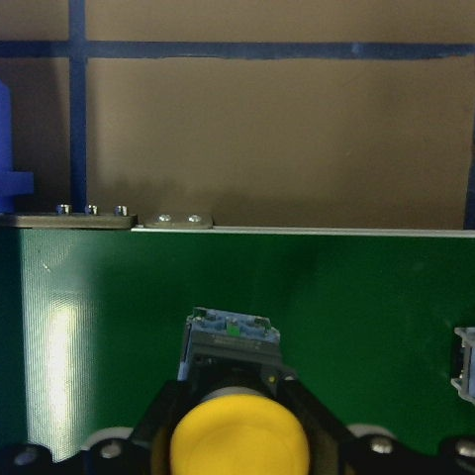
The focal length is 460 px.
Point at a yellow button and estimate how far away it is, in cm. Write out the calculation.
Location: (237, 434)
Opposite edges: (173, 434), (305, 434)
Apparent size = 305 - 173 = 132 px
True size ≈ 3.4 cm
Depth = focal length · true size / apparent size = 460 · 3.4 / 132 = 11.8 cm
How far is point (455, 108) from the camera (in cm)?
26.9
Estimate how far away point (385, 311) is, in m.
0.234
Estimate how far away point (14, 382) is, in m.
0.249
